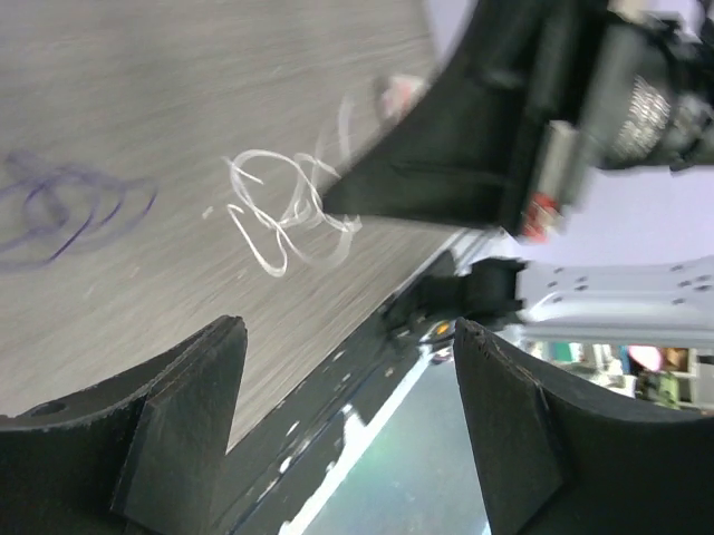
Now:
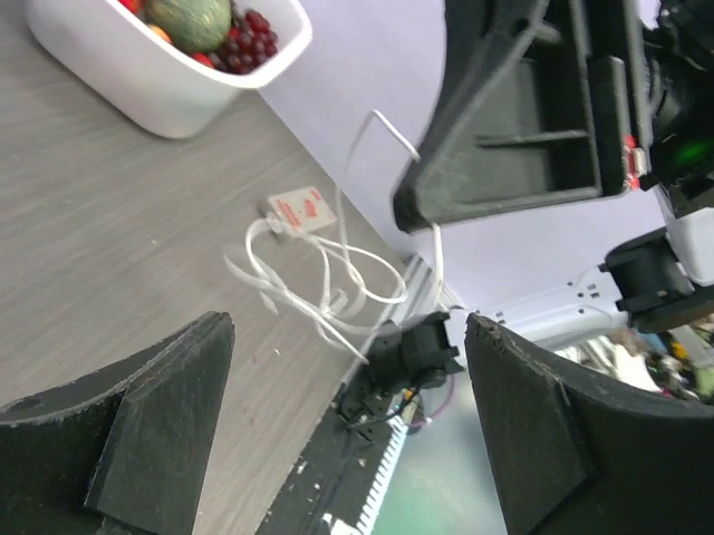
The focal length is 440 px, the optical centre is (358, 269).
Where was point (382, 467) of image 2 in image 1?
[402, 383]
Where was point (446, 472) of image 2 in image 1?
[449, 409]
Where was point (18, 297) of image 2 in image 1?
[139, 67]
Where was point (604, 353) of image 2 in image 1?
[601, 357]
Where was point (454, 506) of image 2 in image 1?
[445, 441]
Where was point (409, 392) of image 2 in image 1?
[443, 328]
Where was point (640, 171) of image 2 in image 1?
moved
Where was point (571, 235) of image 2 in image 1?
[662, 240]
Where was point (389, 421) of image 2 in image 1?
[419, 348]
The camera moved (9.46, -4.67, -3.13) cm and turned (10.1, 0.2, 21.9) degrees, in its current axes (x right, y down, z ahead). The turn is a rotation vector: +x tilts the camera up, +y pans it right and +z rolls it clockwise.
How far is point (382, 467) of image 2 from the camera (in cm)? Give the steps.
Same point in image 1: (402, 383)
Lens distortion: small
Corrected for the turn = (402, 383) rotated by (-10.1, -0.2, -21.9) degrees = (460, 442)
Disparity in x = 460 - 382 = 78 px
Pixels from centre = 460 - 358 = 102 px
Depth = (focal length × move right - pixels from centre × move ahead) / disparity = (440 × 9.46 - 102 × (-3.13)) / 78 = (4162.4 - (-319.26)) / 78 = 4481.66 / 78 = 57.5 cm
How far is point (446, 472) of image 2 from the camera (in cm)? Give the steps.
Same point in image 1: (449, 409)
Lens distortion: small
Corrected for the turn = (449, 409) rotated by (-10.1, -0.2, -21.9) degrees = (517, 450)
Disparity in x = 517 - 446 = 71 px
Pixels from centre = 517 - 358 = 159 px
Depth = (focal length × move right - pixels from centre × move ahead) / disparity = (440 × 9.46 - 159 × (-3.13)) / 71 = (4162.4 - (-497.67)) / 71 = 4660.07 / 71 = 65.6 cm
